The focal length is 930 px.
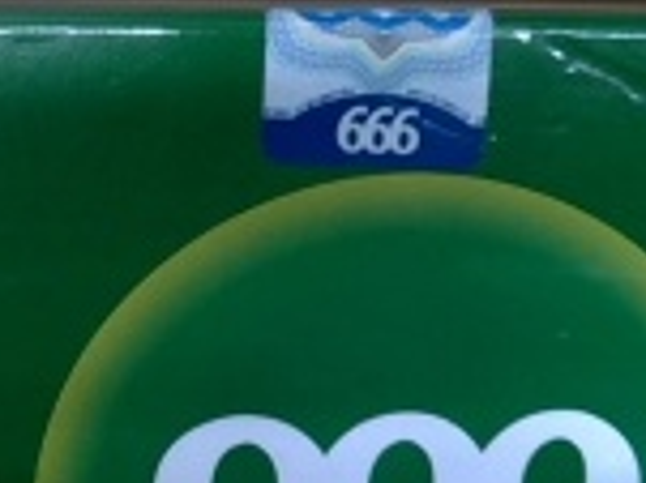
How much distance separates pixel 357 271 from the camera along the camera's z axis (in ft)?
0.223

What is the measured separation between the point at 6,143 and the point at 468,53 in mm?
33

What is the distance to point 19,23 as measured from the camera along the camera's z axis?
2.41 inches

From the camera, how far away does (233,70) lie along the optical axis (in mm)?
63

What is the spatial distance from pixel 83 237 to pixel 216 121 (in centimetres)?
1.3

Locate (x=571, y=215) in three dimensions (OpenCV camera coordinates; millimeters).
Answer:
(18, -2, 69)

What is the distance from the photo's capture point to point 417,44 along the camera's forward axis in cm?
6.4

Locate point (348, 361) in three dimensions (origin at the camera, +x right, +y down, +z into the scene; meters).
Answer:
(0.002, 0.009, 0.070)

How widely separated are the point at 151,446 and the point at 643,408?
38 mm

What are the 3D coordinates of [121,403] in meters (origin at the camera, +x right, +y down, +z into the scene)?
(-0.015, 0.012, 0.068)

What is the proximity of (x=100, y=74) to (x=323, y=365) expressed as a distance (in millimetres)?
26

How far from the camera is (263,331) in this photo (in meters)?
0.068

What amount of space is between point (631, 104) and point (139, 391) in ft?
0.135

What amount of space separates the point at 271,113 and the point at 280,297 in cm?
1.3

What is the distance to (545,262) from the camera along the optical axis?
0.229 feet

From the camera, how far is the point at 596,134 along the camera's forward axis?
6.8 centimetres

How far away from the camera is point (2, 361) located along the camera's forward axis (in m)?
0.067

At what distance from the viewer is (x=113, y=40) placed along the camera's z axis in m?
0.062
